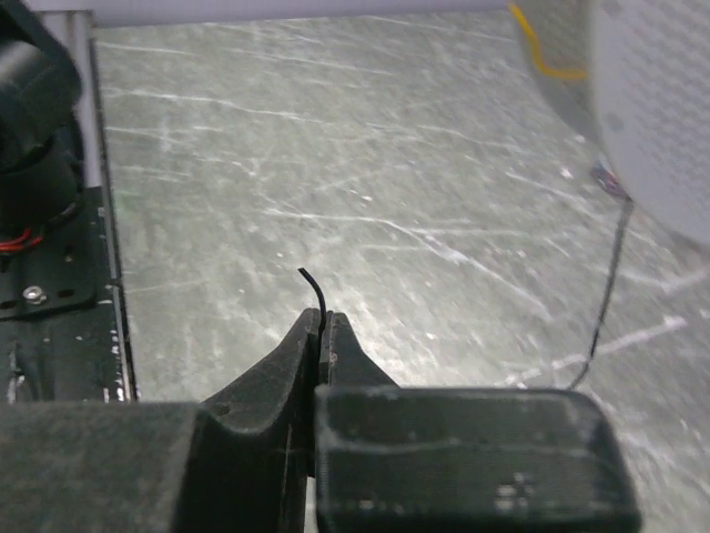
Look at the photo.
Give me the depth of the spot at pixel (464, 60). 606 millimeters.
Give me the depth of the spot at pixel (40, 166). 314 millimeters.
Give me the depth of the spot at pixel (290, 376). 90 millimeters.
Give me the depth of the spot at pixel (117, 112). 452 millimeters.
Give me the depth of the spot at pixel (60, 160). 334 millimeters.
